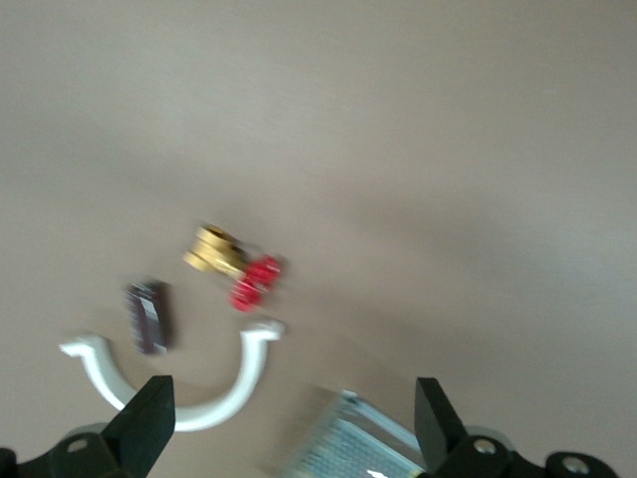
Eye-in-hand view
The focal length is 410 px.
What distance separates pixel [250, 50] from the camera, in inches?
Roughly 13.2in.
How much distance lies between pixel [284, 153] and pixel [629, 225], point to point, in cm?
Roughly 29.0cm.
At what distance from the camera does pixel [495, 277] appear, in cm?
Roughly 34.8cm.
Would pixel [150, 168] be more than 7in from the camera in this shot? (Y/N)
Y.
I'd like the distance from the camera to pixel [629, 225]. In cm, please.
Roughly 33.2cm.
